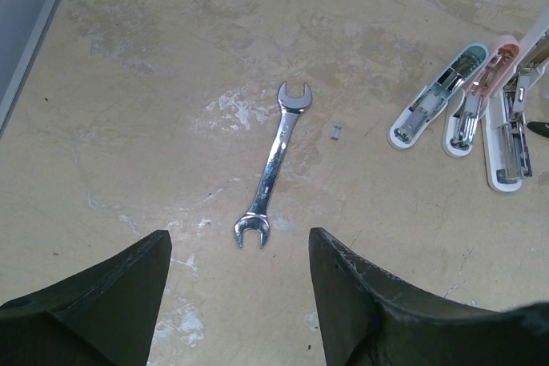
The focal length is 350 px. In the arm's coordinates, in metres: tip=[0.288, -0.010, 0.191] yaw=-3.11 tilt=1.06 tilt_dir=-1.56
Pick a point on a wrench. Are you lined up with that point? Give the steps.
Wrench: pixel (294, 106)
Spot straight below the gripper: (244, 247)
Gap right in the picture: about 0.049 m
Gap up in the picture: about 0.139 m
Picture right, in the arm's axes = (cos(yaw), sin(yaw)) = (cos(-3.11), sin(-3.11)) = (-1.000, -0.032)
Picture up, in the arm's axes = (-sin(yaw), cos(yaw)) = (0.032, -1.000)
Move = gap right * picture right + gap up * picture up = 0.049 * (-1.000, -0.032) + 0.139 * (0.032, -1.000) = (-0.045, -0.141) m
Target = tip + move = (0.288, -0.010) + (-0.045, -0.141) = (0.243, -0.151) m
Distance to move = sqrt((-0.045)^2 + (-0.141)^2) = 0.148 m
Lined up (within 0.02 m)? 0.148 >= 0.02, so no
